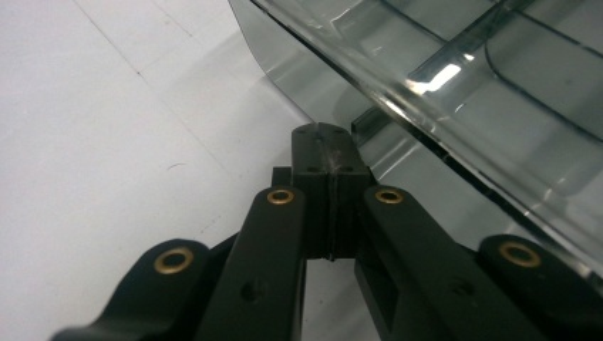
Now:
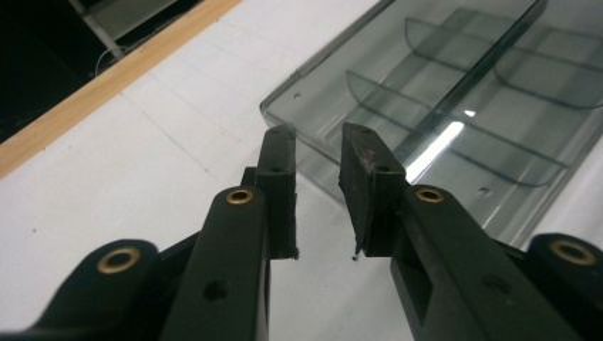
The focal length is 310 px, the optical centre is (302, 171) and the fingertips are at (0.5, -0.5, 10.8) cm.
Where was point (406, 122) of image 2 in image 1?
[440, 31]
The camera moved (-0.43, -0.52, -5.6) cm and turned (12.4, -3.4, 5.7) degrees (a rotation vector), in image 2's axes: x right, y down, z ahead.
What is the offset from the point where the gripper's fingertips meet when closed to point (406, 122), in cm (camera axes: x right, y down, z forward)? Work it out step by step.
Match in image 1: (440, 31)
Lens distortion: small
With the camera's turn undone = (440, 31) rotated by (-12.4, 3.4, -5.7) degrees = (441, 90)
Parallax in x = 441 − 406 = 35 px
Pixels from centre = 441 − 302 = 139 px
Depth = (focal length × move right − pixels from centre × move ahead) / parallax = (310 × (-0.43) − 139 × (-5.6)) / 35 = (-133.3 − (-778.4)) / 35 = 645.1 / 35 = 18.4 cm
Right of the camera = (x − centre x) × depth / focal length = (406 − 302) × 18.4 / 310 = 6.2 cm
Down from the camera = (y − centre y) × depth / focal length = (122 − 171) × 18.4 / 310 = -2.9 cm
Offset = (right, down, depth) − fingertips = (6.2, -2.9, 18.4) − (0.5, -0.5, 10.8) = (5.7, -2.4, 7.6) cm
Would the fingertips close on that exact spot? no
